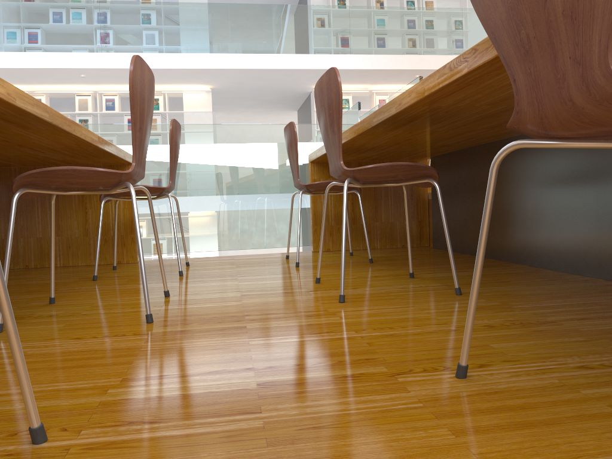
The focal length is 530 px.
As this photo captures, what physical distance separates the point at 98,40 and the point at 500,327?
25.5 ft

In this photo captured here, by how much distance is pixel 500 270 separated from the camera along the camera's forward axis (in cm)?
213

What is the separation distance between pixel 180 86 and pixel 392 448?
881cm

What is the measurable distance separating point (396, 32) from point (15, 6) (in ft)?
18.0

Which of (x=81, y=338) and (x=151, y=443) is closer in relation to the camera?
(x=151, y=443)

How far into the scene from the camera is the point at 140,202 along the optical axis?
3.10 meters

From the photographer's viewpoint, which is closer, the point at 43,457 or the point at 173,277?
the point at 43,457

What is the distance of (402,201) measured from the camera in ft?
11.0

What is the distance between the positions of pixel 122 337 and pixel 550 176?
1675mm

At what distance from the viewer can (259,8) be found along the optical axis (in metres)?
7.86

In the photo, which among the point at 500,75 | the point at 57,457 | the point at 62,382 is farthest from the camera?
the point at 500,75

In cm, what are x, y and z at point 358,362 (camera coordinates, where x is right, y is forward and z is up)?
(9, 95, -24)

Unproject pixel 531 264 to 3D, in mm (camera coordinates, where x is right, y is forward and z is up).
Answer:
(940, 2214, -146)

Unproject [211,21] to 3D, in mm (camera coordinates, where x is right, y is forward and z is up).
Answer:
(-1379, 7765, 3043)

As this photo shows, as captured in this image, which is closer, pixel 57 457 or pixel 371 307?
pixel 57 457

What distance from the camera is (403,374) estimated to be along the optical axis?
2.87 ft

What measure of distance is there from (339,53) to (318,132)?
518cm

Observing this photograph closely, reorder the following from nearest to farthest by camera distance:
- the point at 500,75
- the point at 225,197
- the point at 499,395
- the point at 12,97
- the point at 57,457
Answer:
1. the point at 57,457
2. the point at 499,395
3. the point at 500,75
4. the point at 12,97
5. the point at 225,197

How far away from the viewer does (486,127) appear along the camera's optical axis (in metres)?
2.00

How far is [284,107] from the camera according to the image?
1090cm

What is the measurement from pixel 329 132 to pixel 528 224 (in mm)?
1047

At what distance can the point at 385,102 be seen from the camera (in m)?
4.21

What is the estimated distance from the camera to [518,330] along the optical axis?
3.75ft
